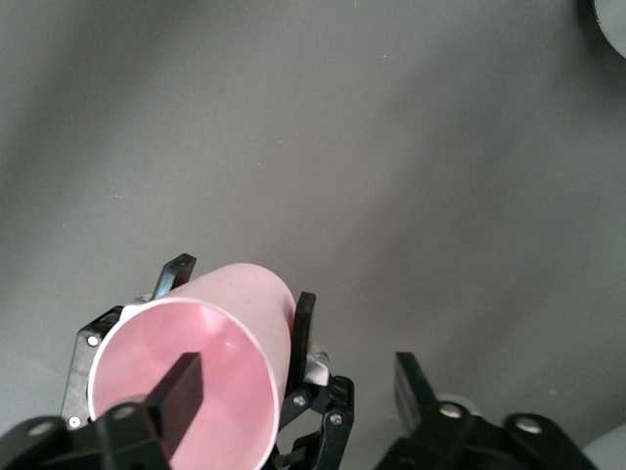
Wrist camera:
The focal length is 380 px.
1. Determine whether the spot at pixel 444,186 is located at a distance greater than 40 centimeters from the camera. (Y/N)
Y.
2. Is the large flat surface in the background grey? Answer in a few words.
Yes, it is grey.
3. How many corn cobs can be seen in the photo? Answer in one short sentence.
There are no corn cobs in the photo.
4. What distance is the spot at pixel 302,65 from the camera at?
~45.5 centimeters.
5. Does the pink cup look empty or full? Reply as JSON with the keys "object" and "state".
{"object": "pink cup", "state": "empty"}
